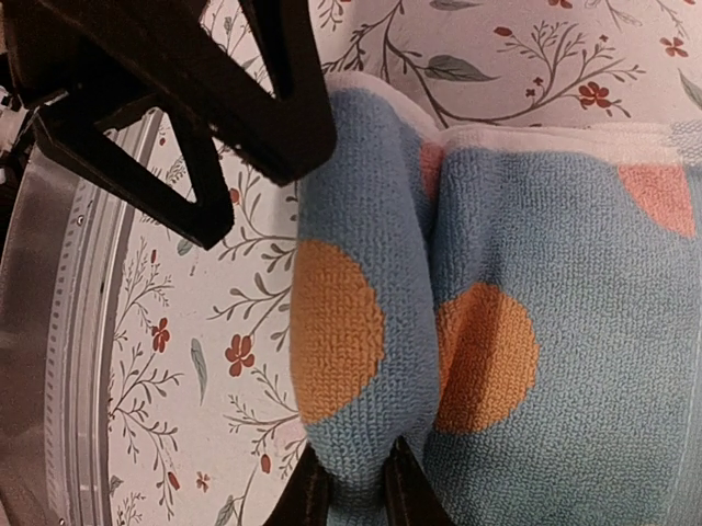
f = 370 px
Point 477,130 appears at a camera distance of 112 millimetres.
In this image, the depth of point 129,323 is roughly 201 millimetres.
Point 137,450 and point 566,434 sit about 217 millimetres from each other.
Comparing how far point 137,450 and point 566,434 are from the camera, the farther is point 137,450.
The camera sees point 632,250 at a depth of 85 millimetres.
